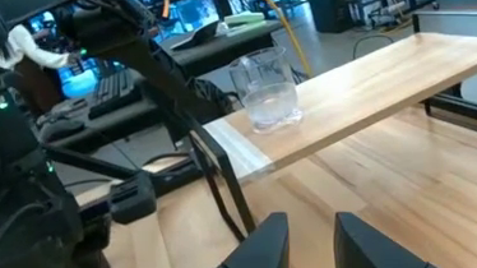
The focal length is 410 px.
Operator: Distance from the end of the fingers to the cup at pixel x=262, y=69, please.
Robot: About 39.4 cm
